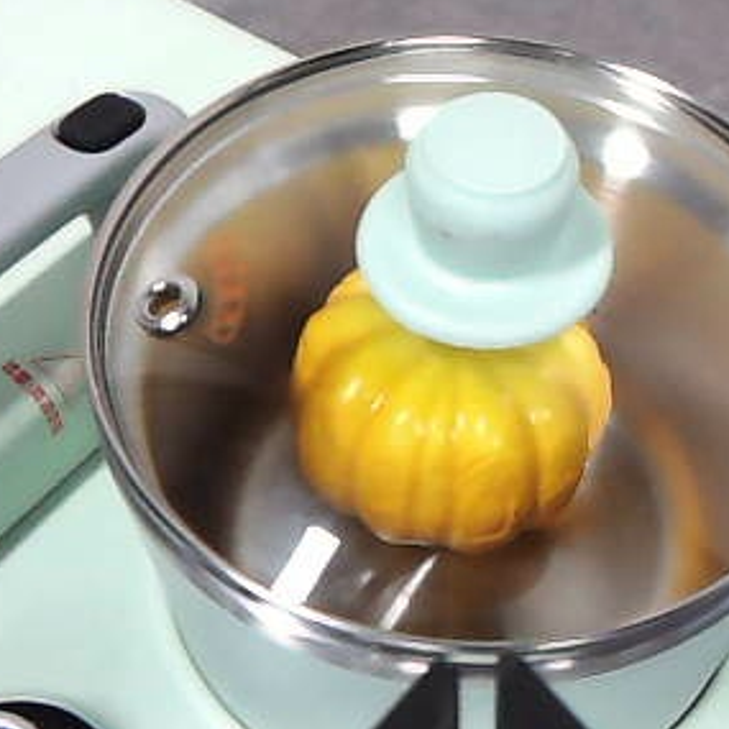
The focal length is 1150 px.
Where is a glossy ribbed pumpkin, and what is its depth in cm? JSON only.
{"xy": [456, 448], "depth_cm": 26.9}
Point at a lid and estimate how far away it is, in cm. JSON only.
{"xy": [722, 323], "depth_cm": 26.6}
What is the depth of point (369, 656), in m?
0.197
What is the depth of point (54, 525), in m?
0.301
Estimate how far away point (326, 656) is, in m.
0.200
